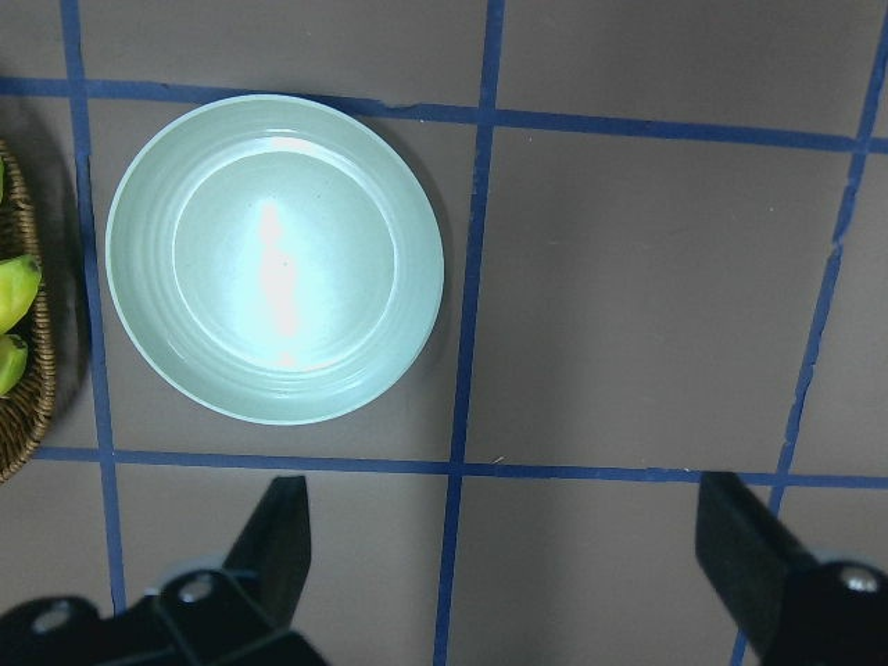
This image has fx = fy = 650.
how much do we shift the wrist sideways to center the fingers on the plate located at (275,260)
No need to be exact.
Looks like 13cm to the left.
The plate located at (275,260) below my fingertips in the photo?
No.
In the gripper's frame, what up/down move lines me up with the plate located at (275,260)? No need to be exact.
Shift 3cm up.
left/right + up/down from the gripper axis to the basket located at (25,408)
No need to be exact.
It's 28cm to the left and 6cm down.
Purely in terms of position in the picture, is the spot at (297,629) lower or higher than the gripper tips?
The spot at (297,629) is lower in the picture.
